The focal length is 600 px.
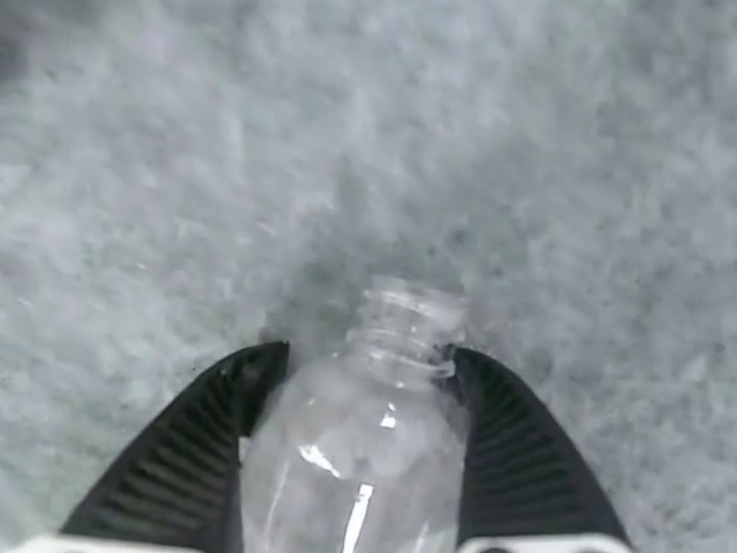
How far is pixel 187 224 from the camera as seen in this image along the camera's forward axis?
11.7 cm

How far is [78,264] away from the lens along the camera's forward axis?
0.119 meters

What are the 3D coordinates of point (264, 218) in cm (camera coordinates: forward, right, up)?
(11.7, -2.0, 1.1)

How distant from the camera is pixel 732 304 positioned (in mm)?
125

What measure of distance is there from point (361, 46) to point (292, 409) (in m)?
0.070

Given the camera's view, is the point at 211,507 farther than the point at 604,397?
No

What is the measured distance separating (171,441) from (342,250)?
0.046 m

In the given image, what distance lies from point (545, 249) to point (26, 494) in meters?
0.122

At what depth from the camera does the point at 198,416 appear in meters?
0.101

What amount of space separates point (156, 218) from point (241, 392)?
1.47 inches

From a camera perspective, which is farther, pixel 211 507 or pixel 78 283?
pixel 78 283

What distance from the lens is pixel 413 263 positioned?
0.120 meters

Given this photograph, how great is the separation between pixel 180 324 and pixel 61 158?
0.125 ft

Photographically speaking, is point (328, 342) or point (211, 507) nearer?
point (211, 507)

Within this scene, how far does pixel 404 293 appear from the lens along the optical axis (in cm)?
12.1

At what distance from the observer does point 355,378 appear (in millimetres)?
120

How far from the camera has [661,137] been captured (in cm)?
11.3

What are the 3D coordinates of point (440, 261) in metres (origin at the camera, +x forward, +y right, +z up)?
(0.120, 0.014, 0.003)

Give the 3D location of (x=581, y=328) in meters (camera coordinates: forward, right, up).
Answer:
(0.125, 0.044, -0.011)

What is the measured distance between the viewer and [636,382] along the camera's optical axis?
130mm

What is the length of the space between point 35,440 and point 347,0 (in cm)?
10.9
